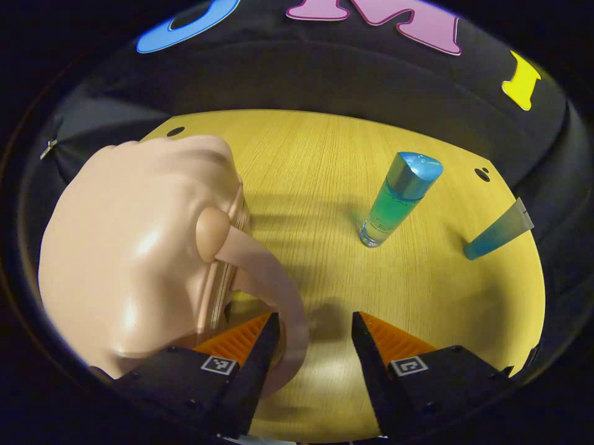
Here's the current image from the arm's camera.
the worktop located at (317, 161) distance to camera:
35.3 cm
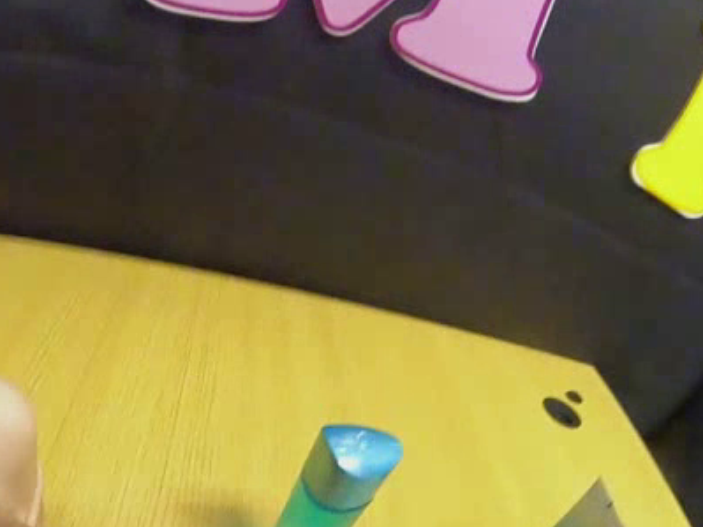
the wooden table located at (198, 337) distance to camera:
53.9 cm
